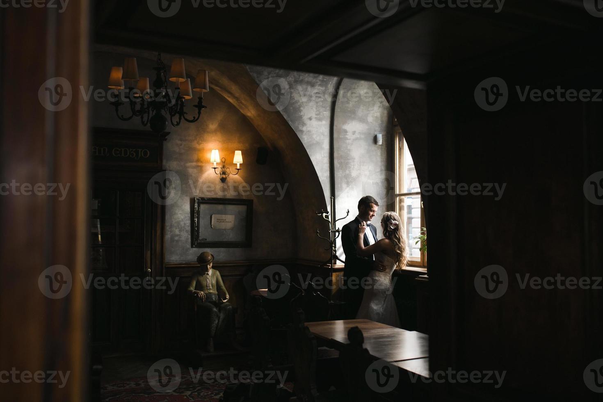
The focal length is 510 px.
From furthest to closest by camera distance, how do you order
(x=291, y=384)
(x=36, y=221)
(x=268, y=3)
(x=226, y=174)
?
1. (x=226, y=174)
2. (x=291, y=384)
3. (x=268, y=3)
4. (x=36, y=221)

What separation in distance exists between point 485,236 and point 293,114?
199 inches

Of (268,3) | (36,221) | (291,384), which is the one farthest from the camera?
(291,384)

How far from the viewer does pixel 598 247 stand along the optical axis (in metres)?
1.59

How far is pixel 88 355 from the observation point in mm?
384

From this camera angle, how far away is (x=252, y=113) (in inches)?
293

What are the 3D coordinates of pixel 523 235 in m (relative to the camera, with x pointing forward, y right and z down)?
(1.85, 0.80, 0.12)

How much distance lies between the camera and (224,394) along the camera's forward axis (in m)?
2.45

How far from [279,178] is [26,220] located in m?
7.59

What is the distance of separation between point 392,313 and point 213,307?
2.61 metres

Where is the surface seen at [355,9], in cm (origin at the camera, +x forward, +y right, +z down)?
(154, 16, -57)

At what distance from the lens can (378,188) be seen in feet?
23.2

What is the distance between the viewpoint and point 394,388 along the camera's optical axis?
2.93 metres

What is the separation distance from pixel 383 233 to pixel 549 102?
3.46 meters

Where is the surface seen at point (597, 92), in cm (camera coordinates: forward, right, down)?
(157, 91, -33)

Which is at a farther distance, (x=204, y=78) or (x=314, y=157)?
(x=314, y=157)

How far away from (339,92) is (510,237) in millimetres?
5218

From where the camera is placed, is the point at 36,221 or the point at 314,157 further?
the point at 314,157

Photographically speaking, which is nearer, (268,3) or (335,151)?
(268,3)

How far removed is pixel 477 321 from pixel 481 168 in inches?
24.3

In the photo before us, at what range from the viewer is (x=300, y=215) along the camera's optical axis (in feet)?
25.6

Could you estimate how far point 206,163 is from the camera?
7.43 metres

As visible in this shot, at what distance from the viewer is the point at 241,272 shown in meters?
7.61
